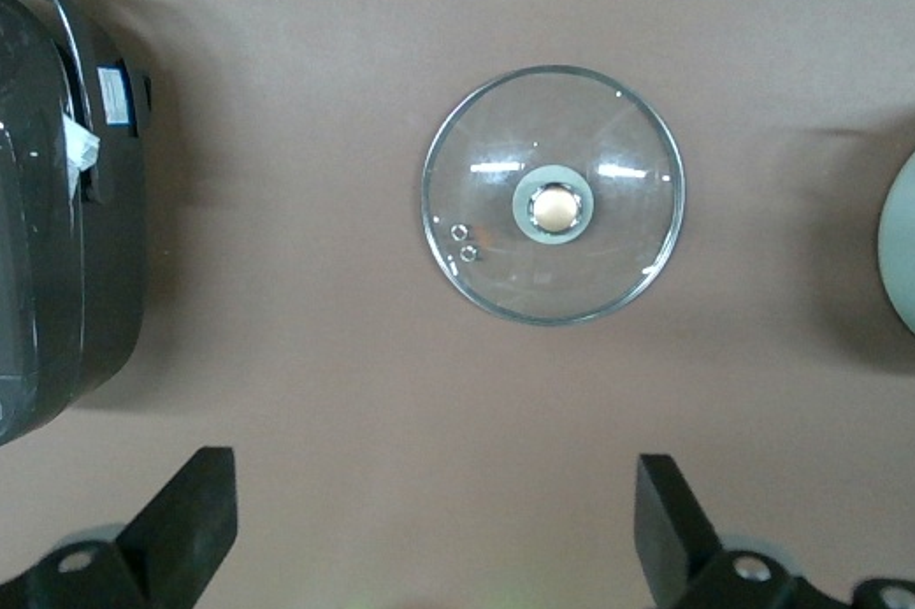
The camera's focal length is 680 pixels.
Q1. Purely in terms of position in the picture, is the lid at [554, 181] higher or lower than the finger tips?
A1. In the picture, the lid at [554, 181] appears higher than the finger tips.

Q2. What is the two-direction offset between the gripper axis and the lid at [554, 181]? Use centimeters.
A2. Move the gripper 7.4 cm to the right and 7.0 cm up.

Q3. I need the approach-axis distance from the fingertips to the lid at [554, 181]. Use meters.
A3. Around 0.431 m forward.

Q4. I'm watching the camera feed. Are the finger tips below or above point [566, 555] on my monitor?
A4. In the picture, the finger tips are above point [566, 555].

